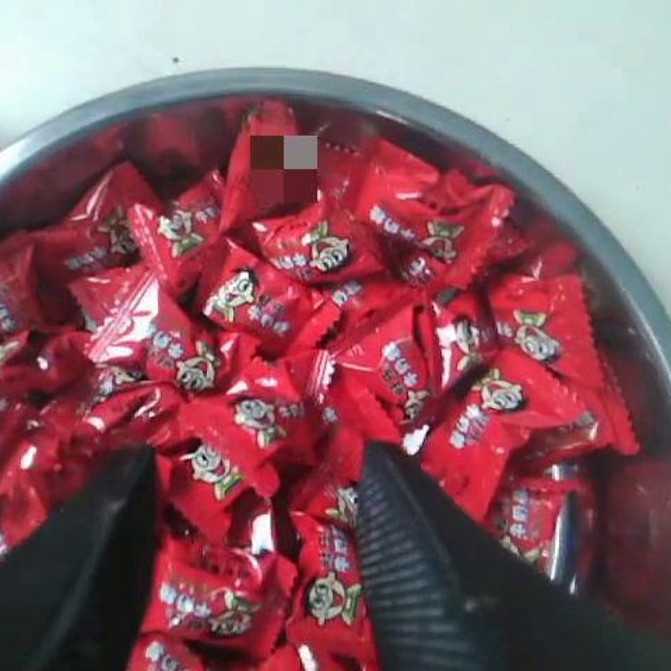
What left-right shift would put the TCP in line with the bowl at 27,188 in cm? Round it. Say it as you would aloud.
six centimetres to the left

To center the gripper's aim on the bowl at 27,188, which vertical direction in the camera picture?
up

What's the camera depth reading for the bowl at 27,188 in cm? Round it. Say it as you would aloud.
nineteen centimetres

